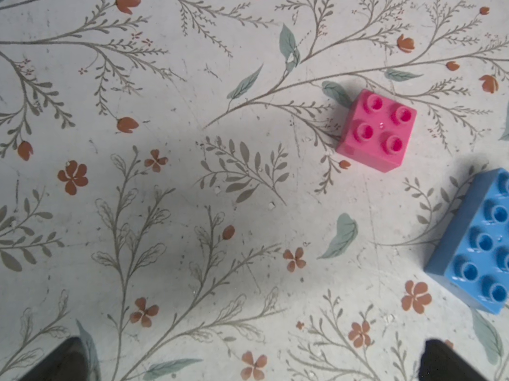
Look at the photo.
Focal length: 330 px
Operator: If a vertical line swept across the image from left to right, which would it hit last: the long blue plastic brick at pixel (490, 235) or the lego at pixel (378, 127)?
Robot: the long blue plastic brick
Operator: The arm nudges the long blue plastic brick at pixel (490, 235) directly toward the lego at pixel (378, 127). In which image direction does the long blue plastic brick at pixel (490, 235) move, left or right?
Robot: left
